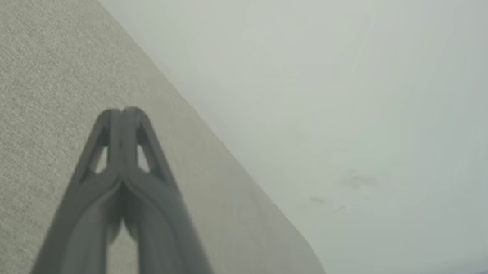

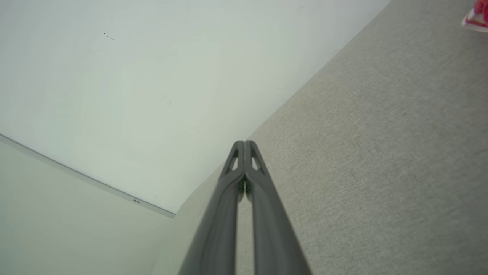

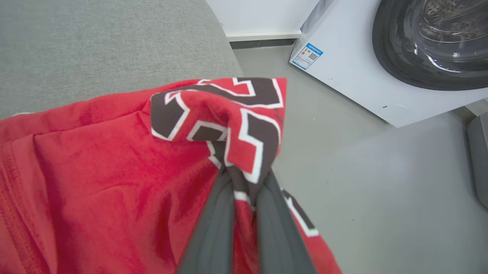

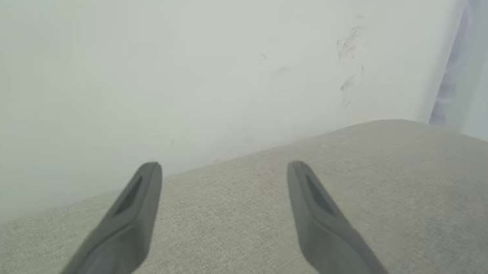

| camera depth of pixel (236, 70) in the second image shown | 588mm. |
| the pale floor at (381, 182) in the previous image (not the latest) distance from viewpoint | 686mm. |
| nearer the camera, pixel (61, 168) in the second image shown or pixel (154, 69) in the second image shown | Pixel (154, 69) in the second image shown. |
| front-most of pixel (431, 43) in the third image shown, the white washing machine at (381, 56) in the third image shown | Pixel (431, 43) in the third image shown. |
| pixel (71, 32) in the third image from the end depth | 545mm. |
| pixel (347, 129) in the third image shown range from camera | 740mm. |
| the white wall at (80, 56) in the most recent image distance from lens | 388mm. |
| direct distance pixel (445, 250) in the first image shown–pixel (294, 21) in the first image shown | 751mm. |
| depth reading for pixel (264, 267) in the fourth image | 217mm. |
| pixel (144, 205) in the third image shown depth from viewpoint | 135mm. |
